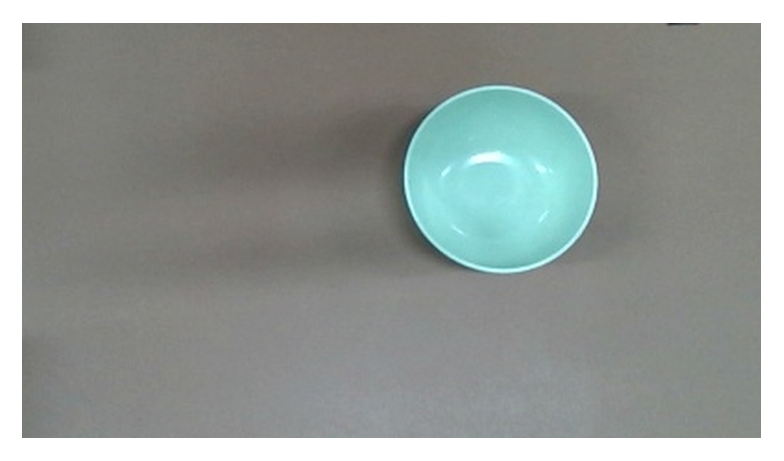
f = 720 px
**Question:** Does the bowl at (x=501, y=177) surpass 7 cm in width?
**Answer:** Yes

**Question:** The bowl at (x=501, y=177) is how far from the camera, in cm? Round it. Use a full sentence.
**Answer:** From the lens, the bowl at (x=501, y=177) is about 55 cm away.

